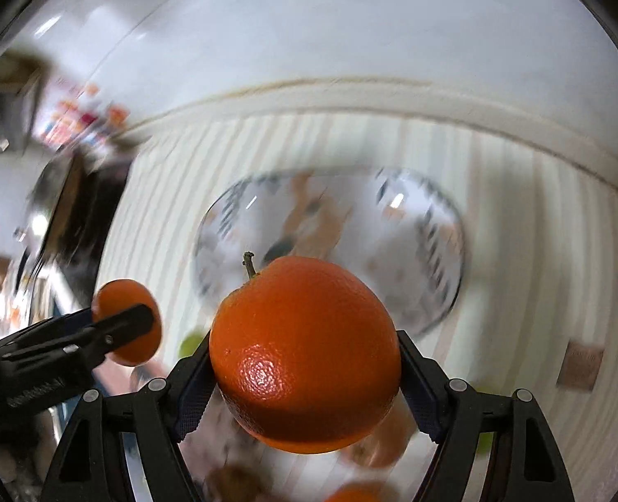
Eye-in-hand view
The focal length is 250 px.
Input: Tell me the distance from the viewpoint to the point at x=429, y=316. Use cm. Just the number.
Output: 18.5
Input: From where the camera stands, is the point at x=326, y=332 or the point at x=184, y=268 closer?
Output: point at x=326, y=332
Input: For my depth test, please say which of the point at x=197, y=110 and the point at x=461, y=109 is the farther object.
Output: point at x=197, y=110
